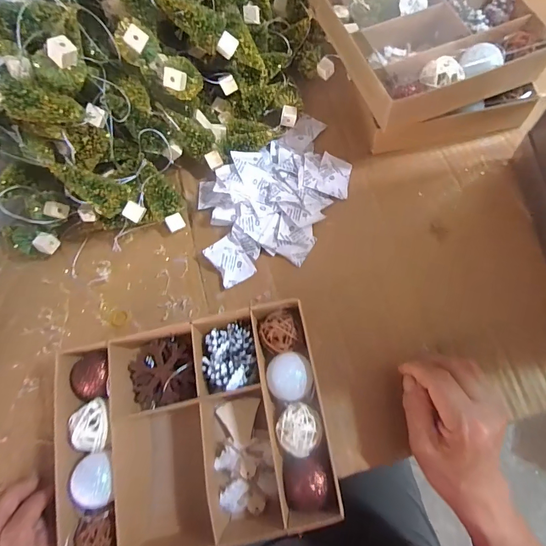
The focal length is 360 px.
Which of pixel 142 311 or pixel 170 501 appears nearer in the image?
pixel 170 501

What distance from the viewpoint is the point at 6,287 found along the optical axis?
40.8 cm

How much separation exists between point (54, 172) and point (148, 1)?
17.1 cm

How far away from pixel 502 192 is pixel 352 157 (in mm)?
156

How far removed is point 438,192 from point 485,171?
0.186ft

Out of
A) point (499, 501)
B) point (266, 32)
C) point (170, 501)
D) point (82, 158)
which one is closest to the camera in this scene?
point (499, 501)

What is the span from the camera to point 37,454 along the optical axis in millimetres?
344

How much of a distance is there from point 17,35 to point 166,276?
230mm

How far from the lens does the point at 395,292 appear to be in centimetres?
32.7

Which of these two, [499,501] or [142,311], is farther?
[142,311]

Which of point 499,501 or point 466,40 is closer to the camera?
point 499,501

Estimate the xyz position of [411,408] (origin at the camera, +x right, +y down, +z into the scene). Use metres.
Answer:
(0.107, 0.105, 0.266)

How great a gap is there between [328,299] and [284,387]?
0.306 feet

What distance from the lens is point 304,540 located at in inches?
16.33

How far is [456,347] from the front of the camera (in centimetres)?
30.0

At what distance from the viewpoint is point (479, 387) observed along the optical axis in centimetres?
25.0

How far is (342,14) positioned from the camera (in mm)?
363

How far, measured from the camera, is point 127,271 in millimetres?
384

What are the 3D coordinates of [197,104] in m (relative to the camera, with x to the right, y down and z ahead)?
(-0.079, -0.179, 0.396)

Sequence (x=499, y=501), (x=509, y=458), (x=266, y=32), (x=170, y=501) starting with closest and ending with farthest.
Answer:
(x=499, y=501) < (x=170, y=501) < (x=266, y=32) < (x=509, y=458)

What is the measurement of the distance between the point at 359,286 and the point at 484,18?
10.67 inches

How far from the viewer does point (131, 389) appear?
32.9 centimetres

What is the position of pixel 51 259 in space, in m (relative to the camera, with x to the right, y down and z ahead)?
(-0.231, -0.014, 0.405)
